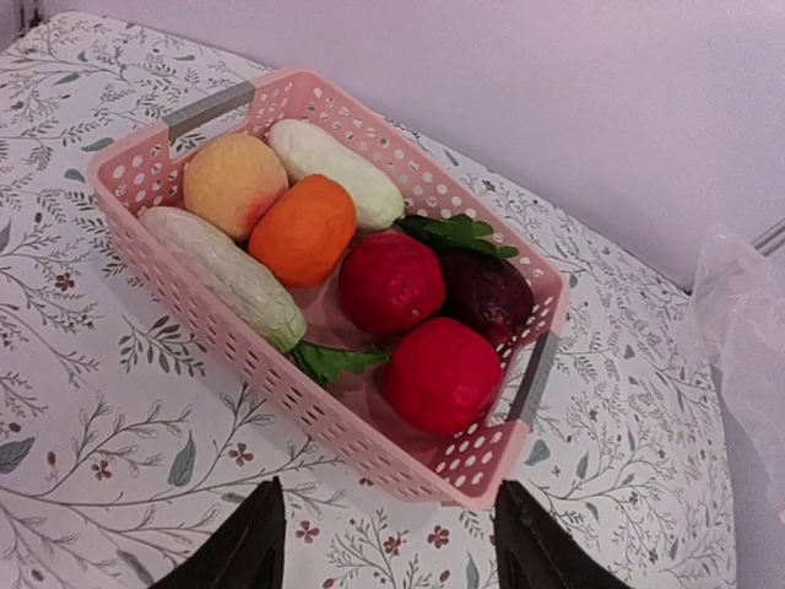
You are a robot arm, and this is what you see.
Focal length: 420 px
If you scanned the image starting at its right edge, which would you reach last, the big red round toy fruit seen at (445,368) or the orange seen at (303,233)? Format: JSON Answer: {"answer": "the orange"}
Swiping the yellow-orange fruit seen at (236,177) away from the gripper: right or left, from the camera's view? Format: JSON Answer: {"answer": "left"}
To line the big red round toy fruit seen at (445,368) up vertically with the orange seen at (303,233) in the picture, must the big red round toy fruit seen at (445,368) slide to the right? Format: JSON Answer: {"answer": "no"}
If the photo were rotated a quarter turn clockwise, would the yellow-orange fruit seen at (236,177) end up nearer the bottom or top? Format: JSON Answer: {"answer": "top"}
